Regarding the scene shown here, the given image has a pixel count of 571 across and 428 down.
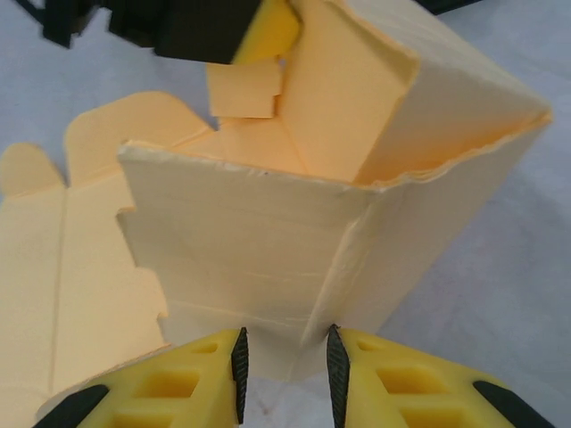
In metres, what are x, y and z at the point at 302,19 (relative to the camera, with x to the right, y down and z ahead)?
(0.010, -0.094, 0.166)

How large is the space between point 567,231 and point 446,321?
94mm

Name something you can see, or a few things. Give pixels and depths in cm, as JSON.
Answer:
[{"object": "paper box", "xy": [260, 251], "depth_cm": 7.8}]

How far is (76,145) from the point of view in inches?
8.29

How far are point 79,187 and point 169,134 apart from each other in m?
0.064

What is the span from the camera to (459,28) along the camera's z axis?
281 millimetres

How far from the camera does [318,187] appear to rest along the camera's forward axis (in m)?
0.063

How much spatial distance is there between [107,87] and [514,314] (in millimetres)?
310

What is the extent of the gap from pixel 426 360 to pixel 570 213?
200 mm

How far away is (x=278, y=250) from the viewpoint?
0.251ft

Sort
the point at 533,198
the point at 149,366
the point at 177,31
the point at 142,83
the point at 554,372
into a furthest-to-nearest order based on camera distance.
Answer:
the point at 142,83 → the point at 533,198 → the point at 554,372 → the point at 177,31 → the point at 149,366

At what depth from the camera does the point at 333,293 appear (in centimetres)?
8.6

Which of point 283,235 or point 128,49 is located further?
point 128,49

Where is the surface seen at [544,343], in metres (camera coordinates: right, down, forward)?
(0.134, 0.065, 0.176)

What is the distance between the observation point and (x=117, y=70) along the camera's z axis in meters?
0.276

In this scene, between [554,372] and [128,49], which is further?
[128,49]

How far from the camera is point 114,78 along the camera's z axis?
27.2 cm

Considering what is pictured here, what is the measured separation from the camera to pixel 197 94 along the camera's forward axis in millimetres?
260
